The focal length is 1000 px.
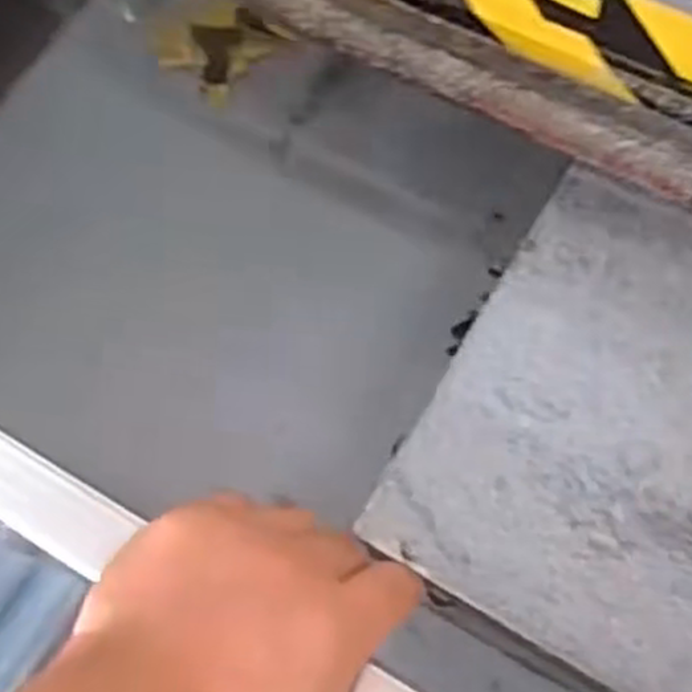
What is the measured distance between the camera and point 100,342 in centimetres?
74.8

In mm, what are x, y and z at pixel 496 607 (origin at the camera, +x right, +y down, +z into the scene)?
(81, 140, 530)

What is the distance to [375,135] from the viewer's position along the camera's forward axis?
2.747 ft

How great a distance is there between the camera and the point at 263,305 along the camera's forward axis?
79.5 cm

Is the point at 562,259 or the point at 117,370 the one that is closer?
the point at 562,259

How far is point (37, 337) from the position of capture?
0.730 meters

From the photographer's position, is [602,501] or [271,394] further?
[271,394]

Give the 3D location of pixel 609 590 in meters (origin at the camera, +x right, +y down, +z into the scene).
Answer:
(0.139, 0.129, 0.522)

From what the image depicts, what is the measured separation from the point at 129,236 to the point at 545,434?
39.7cm

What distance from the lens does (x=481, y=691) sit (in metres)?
0.616

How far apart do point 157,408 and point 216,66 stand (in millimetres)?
318

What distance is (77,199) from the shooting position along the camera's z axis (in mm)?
802

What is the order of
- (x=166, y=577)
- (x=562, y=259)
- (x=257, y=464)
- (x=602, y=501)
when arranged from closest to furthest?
(x=166, y=577) < (x=602, y=501) < (x=562, y=259) < (x=257, y=464)

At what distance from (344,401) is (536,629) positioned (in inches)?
11.16

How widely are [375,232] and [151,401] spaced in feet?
0.739

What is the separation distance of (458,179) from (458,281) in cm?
8.7

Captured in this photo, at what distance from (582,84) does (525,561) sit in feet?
0.872

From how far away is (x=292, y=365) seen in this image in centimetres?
78.2

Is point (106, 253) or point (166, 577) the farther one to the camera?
point (106, 253)

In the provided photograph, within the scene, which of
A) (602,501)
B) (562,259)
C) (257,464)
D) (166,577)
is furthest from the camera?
(257,464)

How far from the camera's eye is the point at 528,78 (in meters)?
0.574

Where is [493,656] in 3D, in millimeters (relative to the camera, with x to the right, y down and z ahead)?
(93, 195, 622)

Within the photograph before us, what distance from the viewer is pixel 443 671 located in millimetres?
619
